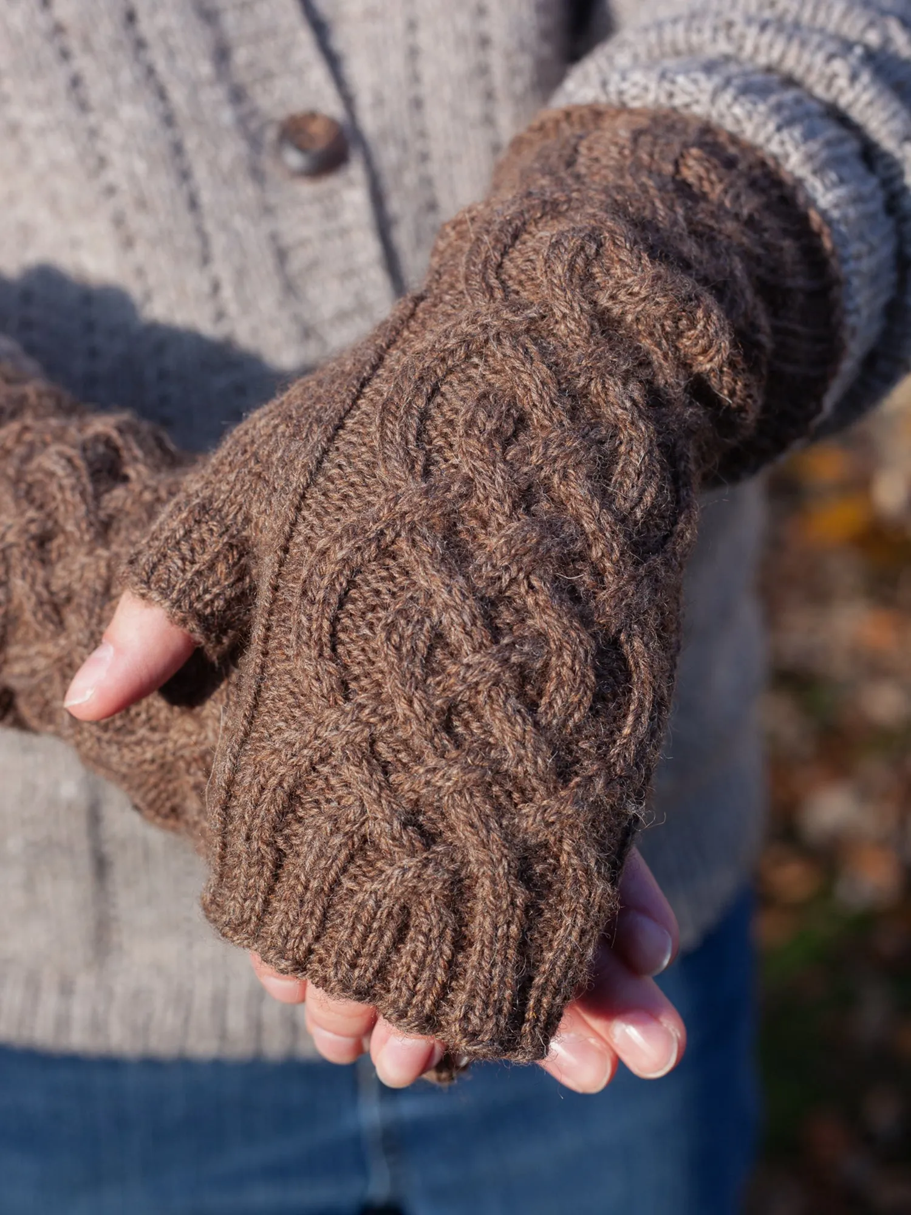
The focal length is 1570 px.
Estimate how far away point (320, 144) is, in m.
0.382
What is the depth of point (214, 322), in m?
0.387
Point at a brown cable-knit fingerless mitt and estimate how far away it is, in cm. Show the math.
Position in the image: (486, 566)
Endpoints: (318, 982), (675, 121)
Size in the image = sqrt((675 - 318)^2 + (982 - 121)^2) = 932 px
Physical size: about 17.5 cm
Depth = focal length * physical size / size in the image = 1570 * 17.5 / 932 = 29.5 cm
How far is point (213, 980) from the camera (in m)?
0.429
